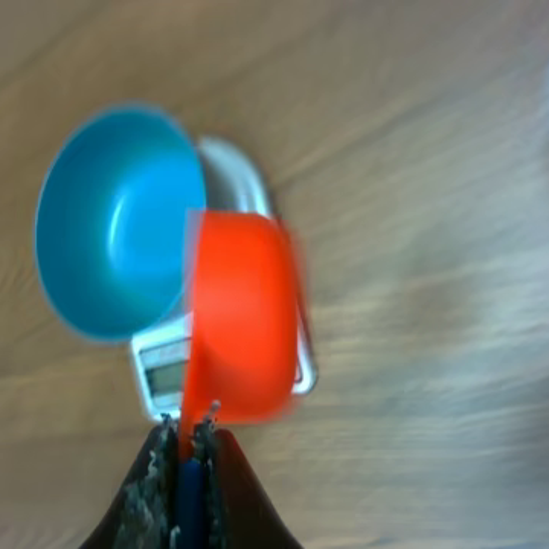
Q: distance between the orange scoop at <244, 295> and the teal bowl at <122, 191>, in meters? 0.330 m
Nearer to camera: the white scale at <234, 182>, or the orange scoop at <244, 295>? the orange scoop
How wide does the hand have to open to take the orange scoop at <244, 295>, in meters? 0.023 m
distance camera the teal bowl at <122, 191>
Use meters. 0.418 m
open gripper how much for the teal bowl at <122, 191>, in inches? 4.7 in
